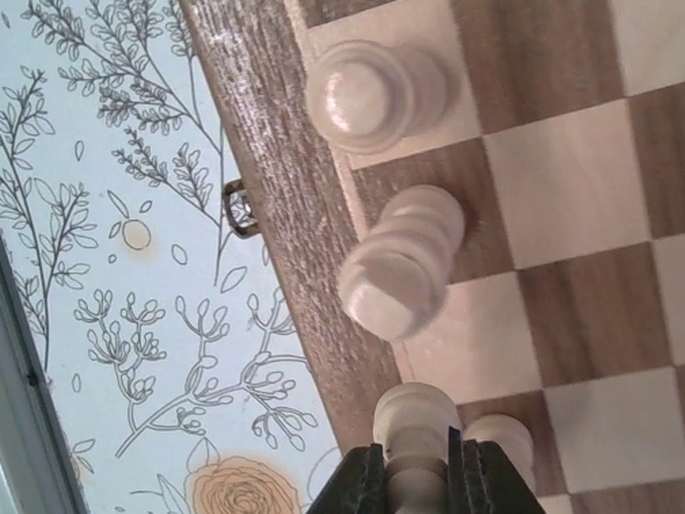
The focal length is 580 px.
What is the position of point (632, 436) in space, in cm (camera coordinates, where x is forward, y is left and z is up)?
(13.1, -7.0, -4.3)

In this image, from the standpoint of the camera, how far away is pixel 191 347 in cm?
18.5

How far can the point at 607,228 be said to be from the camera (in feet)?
0.39

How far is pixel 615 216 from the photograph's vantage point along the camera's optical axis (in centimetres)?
11.8

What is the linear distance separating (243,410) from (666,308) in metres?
0.13

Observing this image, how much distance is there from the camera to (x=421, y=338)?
138mm

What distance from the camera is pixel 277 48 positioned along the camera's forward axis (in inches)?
5.02

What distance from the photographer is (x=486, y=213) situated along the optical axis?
0.412 feet

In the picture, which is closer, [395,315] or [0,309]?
[395,315]

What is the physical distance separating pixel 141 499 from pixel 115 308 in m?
0.07

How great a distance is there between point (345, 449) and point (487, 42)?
10.6cm

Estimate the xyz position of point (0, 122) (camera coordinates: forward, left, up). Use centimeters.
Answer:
(17.9, 9.6, 3.8)

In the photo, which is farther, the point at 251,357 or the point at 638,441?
the point at 251,357

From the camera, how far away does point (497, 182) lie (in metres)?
0.12

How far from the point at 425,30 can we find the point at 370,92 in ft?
0.16

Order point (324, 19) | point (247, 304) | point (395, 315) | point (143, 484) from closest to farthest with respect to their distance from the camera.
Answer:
point (395, 315)
point (324, 19)
point (247, 304)
point (143, 484)

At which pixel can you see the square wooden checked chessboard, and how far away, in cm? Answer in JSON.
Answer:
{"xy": [265, 103], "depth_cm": 13.2}

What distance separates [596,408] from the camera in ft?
0.43
